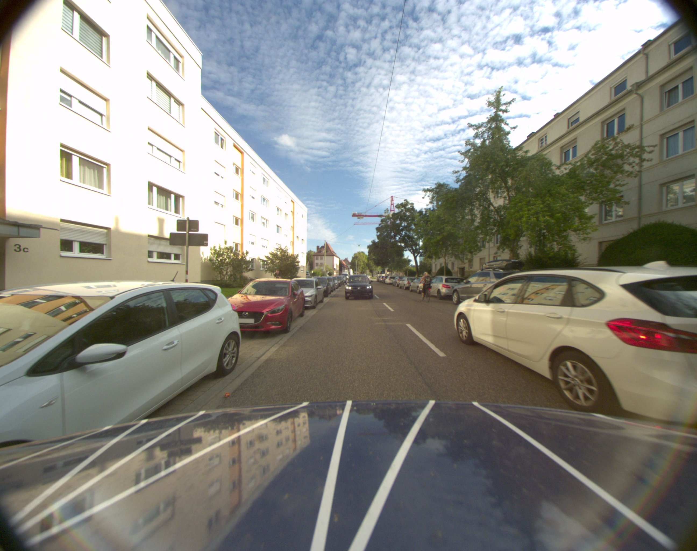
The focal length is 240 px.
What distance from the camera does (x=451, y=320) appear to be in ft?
27.9

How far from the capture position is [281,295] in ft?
30.3

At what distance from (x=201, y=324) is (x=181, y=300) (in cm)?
43

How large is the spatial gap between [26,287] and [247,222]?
2060 centimetres

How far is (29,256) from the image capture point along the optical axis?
8.14 meters

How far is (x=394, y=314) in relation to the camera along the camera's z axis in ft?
32.8

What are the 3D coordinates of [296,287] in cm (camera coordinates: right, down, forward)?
(-199, 33, 912)

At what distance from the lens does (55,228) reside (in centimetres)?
879

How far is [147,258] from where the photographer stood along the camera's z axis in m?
12.6

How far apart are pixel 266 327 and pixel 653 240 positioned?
637 inches

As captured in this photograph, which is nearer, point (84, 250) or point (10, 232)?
point (10, 232)

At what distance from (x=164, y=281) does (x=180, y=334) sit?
13277 millimetres

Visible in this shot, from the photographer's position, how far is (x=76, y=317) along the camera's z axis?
215cm

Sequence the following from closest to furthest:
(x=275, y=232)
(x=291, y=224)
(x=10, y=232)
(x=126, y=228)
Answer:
(x=10, y=232)
(x=126, y=228)
(x=275, y=232)
(x=291, y=224)

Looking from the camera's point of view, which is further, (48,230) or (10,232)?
(48,230)

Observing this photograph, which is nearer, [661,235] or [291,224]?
[661,235]

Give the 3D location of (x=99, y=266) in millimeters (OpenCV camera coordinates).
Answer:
(-10471, -482, 10256)

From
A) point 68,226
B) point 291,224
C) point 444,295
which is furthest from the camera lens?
point 291,224

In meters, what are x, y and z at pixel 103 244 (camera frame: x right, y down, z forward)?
(-10.61, -1.46, 10.53)

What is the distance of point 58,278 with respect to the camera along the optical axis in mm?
8899

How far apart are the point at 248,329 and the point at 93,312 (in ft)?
12.0

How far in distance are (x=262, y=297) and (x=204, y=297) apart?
4903mm

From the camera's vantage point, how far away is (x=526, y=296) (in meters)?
3.50
